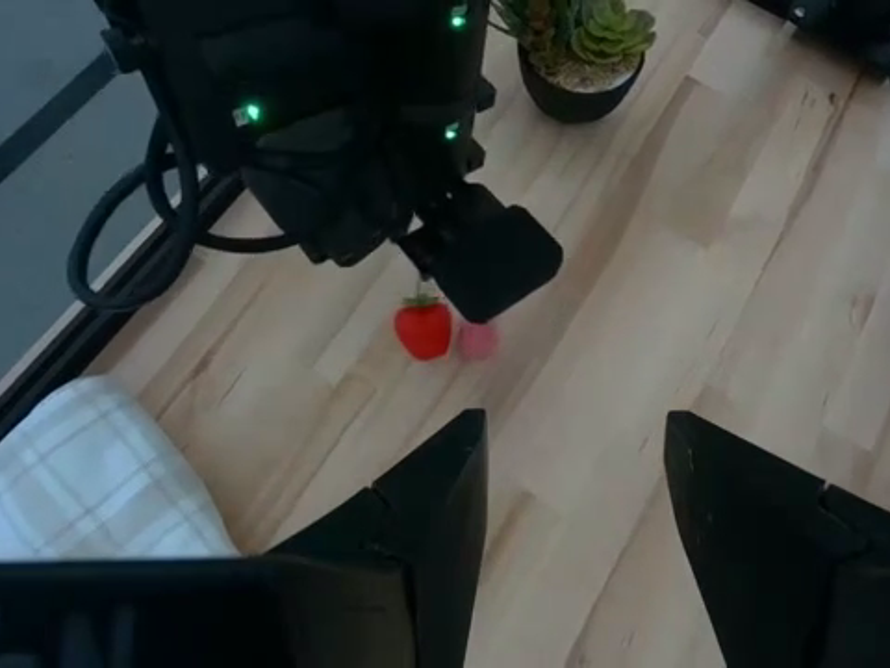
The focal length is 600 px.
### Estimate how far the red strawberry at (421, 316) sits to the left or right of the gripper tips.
8.2 cm left, approximately.

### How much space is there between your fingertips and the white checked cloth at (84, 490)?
Estimated at 35.7 cm.

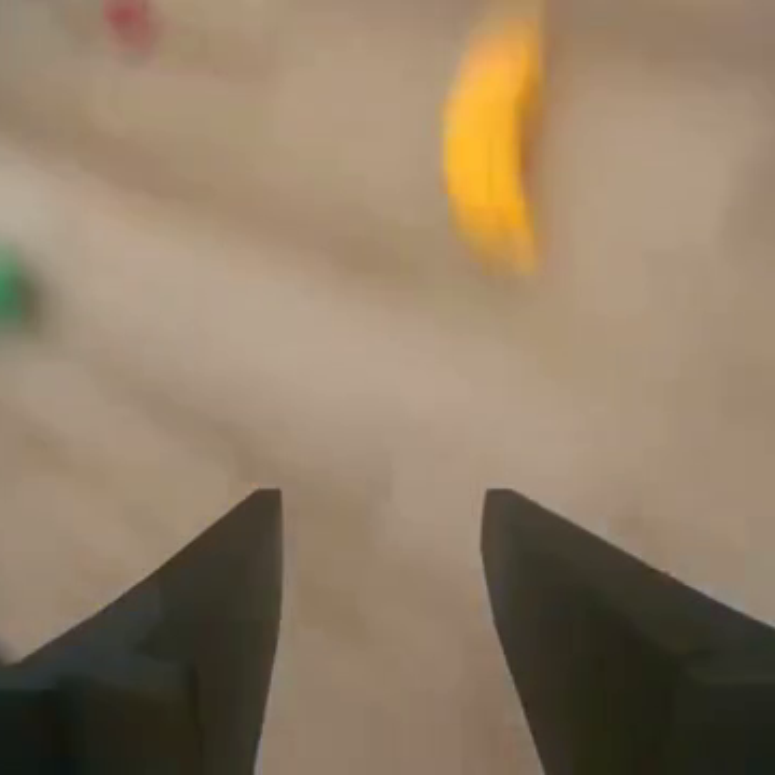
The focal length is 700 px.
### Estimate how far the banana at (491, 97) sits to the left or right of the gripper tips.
5.9 cm right, approximately.

